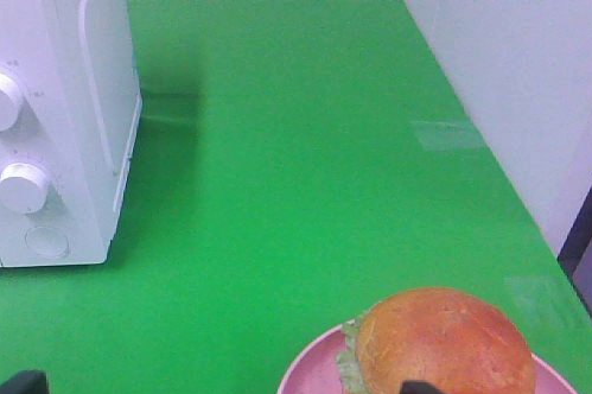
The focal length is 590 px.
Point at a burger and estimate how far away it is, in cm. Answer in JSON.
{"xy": [440, 361], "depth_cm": 32.8}
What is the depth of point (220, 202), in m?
0.591
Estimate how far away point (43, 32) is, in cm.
38.1
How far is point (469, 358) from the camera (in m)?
0.327
